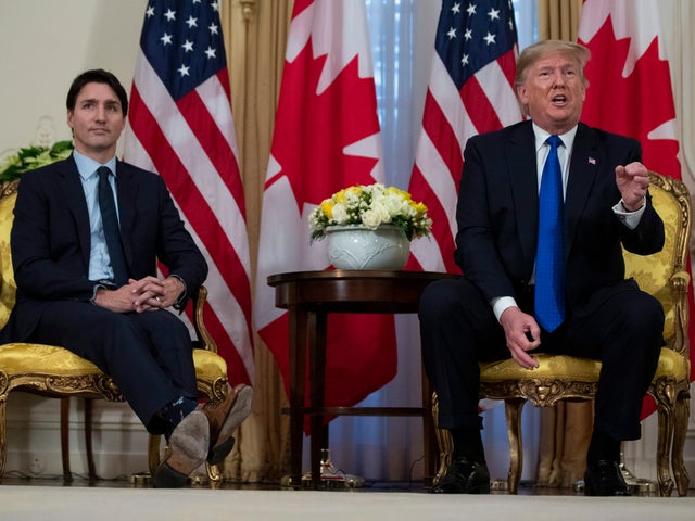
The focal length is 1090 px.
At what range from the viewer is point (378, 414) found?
14.2ft

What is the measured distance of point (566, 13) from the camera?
5.13 m

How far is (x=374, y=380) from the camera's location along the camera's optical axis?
4832mm

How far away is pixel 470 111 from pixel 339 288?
124 centimetres

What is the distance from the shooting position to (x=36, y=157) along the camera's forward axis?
496 cm

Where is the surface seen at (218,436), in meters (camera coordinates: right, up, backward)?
(-0.38, -0.52, -3.18)

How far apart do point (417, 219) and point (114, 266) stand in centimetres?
120

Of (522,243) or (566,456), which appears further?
(566,456)

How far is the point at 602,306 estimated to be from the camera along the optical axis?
328 cm

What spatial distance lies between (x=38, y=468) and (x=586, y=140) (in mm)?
3195

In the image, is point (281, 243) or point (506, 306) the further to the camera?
point (281, 243)

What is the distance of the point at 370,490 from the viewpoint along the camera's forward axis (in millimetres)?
4410

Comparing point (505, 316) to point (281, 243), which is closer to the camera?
point (505, 316)

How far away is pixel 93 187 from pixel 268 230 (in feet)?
3.56

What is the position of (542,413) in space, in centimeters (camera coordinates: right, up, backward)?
(90, -71, -503)

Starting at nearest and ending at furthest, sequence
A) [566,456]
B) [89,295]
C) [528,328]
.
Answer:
[528,328] → [89,295] → [566,456]

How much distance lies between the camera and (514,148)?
3.60m

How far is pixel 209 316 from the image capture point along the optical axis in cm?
486

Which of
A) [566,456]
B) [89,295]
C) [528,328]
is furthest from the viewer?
[566,456]

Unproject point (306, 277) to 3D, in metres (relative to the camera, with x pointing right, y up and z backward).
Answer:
(-0.16, -0.07, -4.27)

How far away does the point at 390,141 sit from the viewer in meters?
5.33

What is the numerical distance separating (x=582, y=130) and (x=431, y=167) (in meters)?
1.32

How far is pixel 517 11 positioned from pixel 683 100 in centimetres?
90
